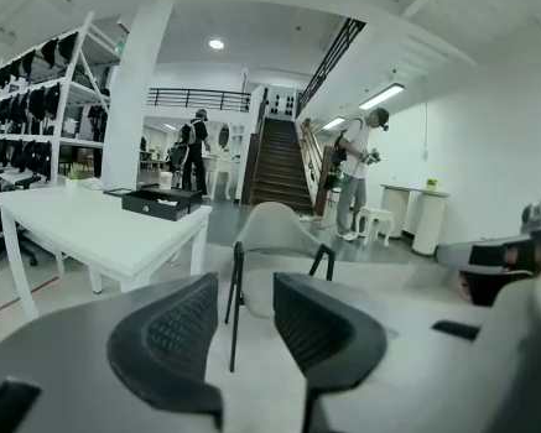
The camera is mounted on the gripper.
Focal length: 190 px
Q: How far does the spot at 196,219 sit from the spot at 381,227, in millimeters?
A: 2685 mm.
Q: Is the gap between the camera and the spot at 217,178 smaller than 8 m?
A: Yes.
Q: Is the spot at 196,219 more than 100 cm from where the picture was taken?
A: No.
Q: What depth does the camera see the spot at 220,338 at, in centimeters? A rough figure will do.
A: 105 cm.
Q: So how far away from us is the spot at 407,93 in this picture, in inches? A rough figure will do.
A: 102 in.
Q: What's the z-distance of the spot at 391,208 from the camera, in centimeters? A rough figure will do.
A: 261 cm.
